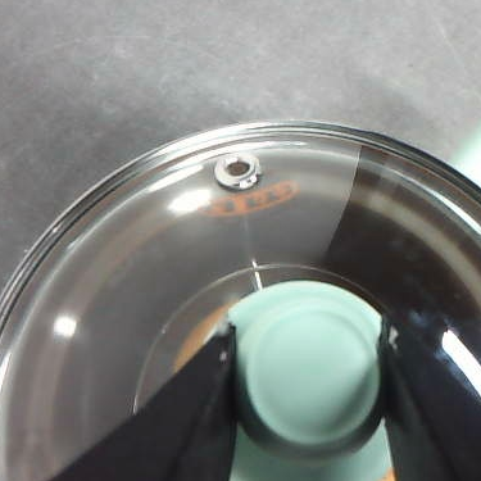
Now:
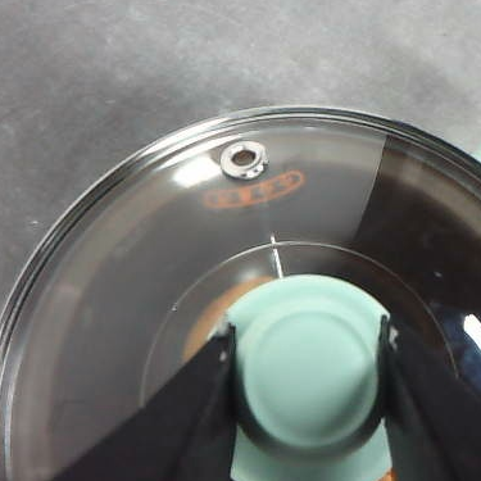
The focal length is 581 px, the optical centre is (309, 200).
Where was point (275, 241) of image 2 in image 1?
[256, 265]
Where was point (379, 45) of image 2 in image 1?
[350, 76]
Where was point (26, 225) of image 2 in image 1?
[17, 253]
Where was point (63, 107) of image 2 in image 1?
[52, 140]
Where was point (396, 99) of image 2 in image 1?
[368, 126]
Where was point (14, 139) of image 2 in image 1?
[6, 172]
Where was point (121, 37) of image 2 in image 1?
[106, 74]
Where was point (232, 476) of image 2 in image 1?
moved
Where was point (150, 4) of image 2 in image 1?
[134, 42]
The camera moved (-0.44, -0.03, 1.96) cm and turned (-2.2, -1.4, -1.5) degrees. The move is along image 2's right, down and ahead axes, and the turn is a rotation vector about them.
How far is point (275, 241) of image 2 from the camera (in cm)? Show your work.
Same point in image 1: (256, 265)
Lens distortion: small
Corrected for the turn = (256, 265) rotated by (2.2, 1.4, 1.5) degrees = (269, 241)
Parallax in x = 269 − 275 = -6 px, too small to triangulate
Estimated depth ≈ 18.1 cm
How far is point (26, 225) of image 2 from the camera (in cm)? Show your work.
Same point in image 1: (17, 253)
Lens distortion: small
Corrected for the turn = (17, 253) rotated by (2.2, 1.4, 1.5) degrees = (34, 223)
Parallax in x = 34 − 26 = 8 px, too small to triangulate
Estimated depth ≈ 30.6 cm
